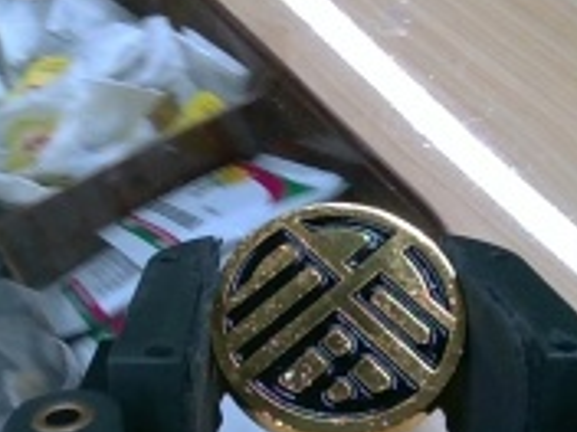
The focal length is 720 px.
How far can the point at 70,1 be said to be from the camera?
333 millimetres

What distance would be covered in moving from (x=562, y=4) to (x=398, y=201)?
23.5 cm

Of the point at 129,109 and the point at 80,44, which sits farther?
the point at 80,44

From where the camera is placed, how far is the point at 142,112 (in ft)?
0.934

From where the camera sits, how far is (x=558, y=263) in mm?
309

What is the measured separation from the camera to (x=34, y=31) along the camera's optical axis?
31.9 cm

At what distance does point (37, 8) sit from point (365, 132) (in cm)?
16.4

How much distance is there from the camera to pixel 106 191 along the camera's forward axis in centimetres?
26.9

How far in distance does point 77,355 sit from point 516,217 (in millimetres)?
202

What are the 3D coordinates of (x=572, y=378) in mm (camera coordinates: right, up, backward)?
(27, -16, -68)

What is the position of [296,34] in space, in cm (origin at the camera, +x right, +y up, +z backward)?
(0.4, 9.9, -39.3)

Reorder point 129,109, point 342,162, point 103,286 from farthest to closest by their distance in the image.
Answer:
point 129,109 → point 342,162 → point 103,286

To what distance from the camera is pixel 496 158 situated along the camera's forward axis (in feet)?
1.127

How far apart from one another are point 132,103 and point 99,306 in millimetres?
94

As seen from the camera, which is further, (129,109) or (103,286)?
(129,109)

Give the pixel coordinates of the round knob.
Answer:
(336, 328)

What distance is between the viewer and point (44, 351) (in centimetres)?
21.6

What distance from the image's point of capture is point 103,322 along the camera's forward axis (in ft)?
0.752
